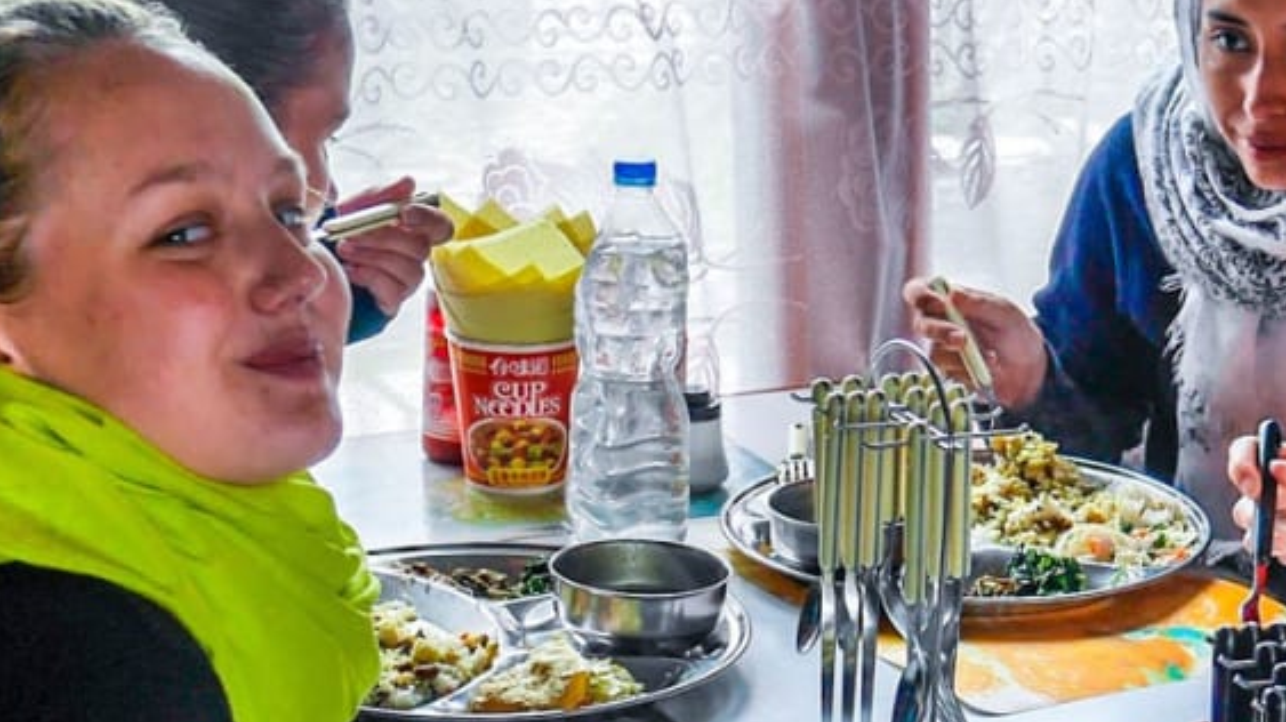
- what's the gap in depth from the green scarf at <67, 517> to the plastic water bottle at <629, 371>
No need to be exact.
- 1.0 m
- Could you estimate how far the spot at pixel <483, 58> is from the camera? No need to be exact.
- 3.7 m
- Is the spot at pixel <622, 275> less than 2 m from the camera? Yes or no?
- No
